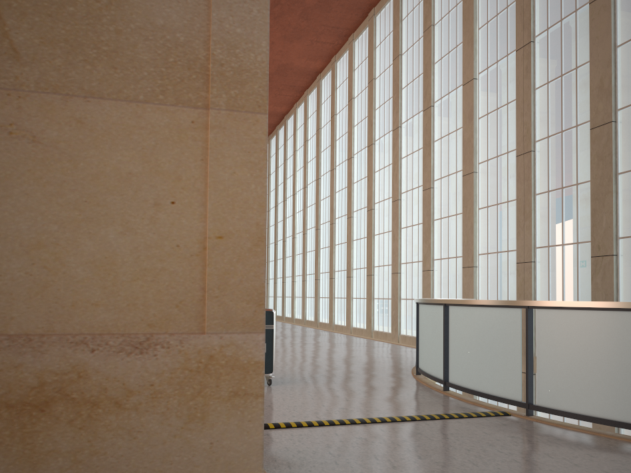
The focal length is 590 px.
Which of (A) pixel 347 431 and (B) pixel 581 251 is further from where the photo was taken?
(B) pixel 581 251

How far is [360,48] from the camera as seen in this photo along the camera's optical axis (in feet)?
114

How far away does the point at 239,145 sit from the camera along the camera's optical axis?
556cm

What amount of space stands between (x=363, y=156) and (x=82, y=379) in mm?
29349

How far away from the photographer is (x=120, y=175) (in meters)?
5.26

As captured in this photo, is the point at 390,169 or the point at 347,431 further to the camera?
the point at 390,169

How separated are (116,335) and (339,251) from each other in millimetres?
31878

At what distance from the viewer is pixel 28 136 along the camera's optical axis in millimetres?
5073

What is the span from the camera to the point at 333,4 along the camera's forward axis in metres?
32.2

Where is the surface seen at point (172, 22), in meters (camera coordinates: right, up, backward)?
(-1.31, 1.94, -5.52)

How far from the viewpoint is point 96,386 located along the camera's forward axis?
500 centimetres

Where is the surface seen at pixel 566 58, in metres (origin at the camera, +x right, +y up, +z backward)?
(7.38, 5.21, -17.63)

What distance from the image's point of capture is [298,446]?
6.91 meters

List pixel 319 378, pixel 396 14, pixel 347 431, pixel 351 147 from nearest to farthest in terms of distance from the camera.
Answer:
pixel 347 431 < pixel 319 378 < pixel 396 14 < pixel 351 147

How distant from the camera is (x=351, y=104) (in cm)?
3534

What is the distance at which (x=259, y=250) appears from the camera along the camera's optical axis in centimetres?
552

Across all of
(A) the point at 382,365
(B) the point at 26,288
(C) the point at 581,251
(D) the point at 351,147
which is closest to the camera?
(B) the point at 26,288

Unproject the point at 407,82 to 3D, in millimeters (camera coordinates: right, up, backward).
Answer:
(4333, 7200, -28164)

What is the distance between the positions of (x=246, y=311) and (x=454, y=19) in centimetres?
2186

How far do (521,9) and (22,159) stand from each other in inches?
730

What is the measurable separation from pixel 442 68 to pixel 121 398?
2268 cm

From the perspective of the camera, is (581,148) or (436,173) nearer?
(581,148)

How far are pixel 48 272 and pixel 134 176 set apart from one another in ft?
3.61
